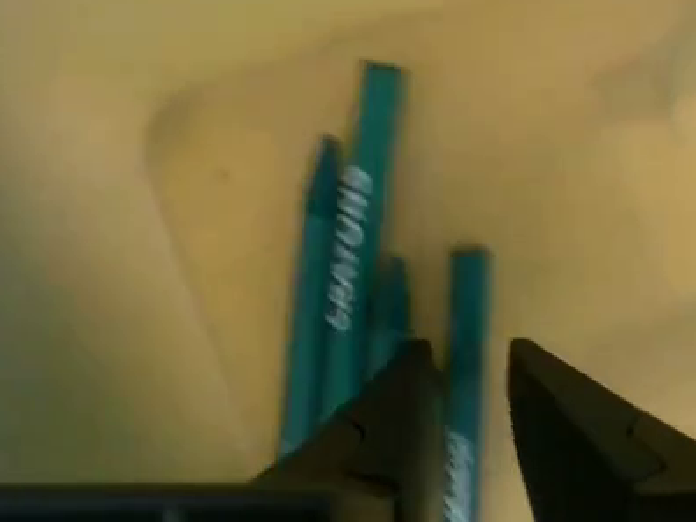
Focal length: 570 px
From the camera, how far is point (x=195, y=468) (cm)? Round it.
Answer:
Depth: 15 centimetres.
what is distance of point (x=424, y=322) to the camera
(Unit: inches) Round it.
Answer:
It's 5 inches away.
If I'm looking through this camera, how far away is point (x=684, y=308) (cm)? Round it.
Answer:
Depth: 11 centimetres.
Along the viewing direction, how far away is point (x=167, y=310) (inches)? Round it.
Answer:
Looks like 5 inches.
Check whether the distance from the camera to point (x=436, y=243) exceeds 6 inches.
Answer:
No
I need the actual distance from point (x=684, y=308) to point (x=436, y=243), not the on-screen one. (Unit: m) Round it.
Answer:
approx 0.05 metres
